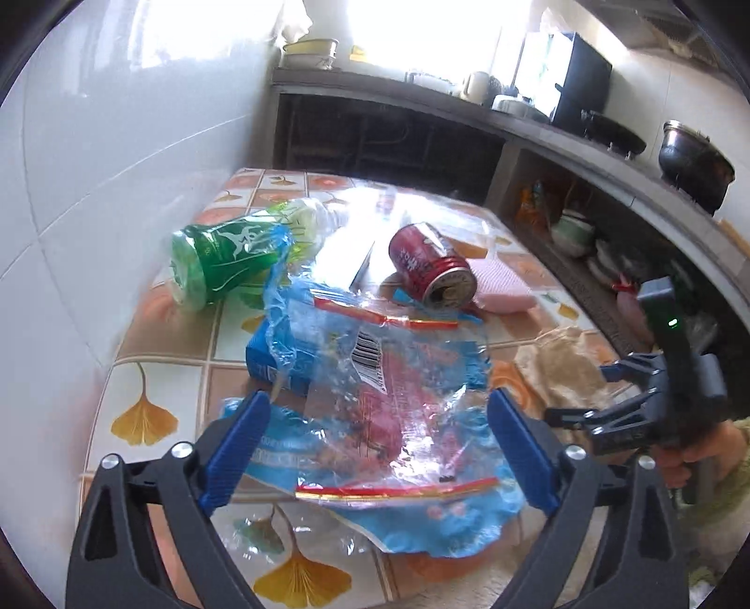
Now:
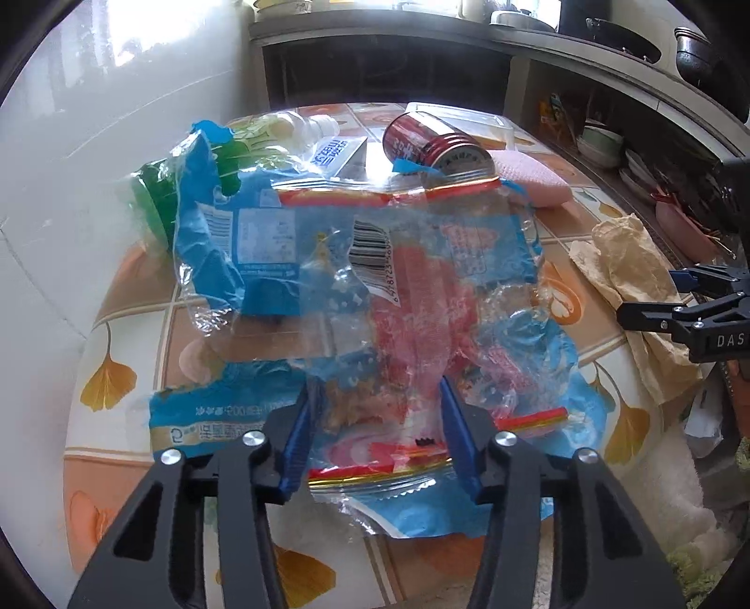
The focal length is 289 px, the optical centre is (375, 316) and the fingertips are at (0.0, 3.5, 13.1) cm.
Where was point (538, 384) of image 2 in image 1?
[479, 458]
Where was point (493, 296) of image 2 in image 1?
[449, 397]
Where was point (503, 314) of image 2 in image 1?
[456, 409]
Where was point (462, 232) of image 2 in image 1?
[432, 351]
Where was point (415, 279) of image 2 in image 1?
[396, 378]
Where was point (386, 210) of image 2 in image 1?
[381, 327]
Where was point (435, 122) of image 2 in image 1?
[437, 239]
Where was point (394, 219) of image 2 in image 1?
[385, 335]
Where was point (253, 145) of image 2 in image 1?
[287, 231]
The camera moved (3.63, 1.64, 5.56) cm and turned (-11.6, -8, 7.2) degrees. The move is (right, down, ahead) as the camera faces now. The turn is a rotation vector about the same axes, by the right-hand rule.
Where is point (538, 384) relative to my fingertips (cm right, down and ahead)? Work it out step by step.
Match in image 1: (479, 458)
Lens distortion: too large to triangulate
Depth by eye ≈ 11.8 cm
Right of the camera ≈ 7.7 cm
Down from the camera ≈ 3.2 cm
Offset = (right, down, depth) − fingertips = (7.7, 3.2, 11.8) − (0.0, 3.5, 13.1) = (7.7, -0.3, -1.3) cm
Would the fingertips close on that exact spot? no
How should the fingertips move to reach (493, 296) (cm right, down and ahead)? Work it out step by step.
Match in image 1: (449, 397)
Lens distortion: too large to triangulate
Depth by eye ≈ 13.4 cm
Right of the camera ≈ 5.9 cm
Down from the camera ≈ -1.0 cm
Offset = (right, down, depth) − fingertips = (5.9, -1.0, 13.4) − (0.0, 3.5, 13.1) = (5.9, -4.5, 0.3) cm
Would the fingertips close on that exact spot? no
